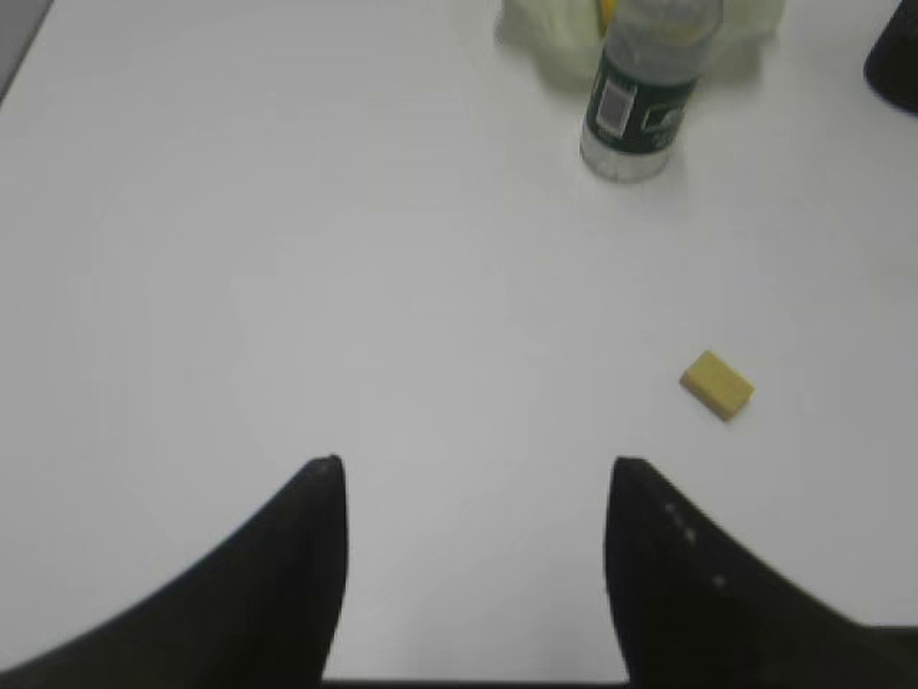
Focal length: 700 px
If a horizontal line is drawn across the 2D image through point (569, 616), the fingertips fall above it.
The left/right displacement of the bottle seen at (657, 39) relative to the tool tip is 10cm right.
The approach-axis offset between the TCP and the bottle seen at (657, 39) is 30cm.
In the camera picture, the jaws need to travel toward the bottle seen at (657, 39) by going up.
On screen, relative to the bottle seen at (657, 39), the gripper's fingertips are lower.
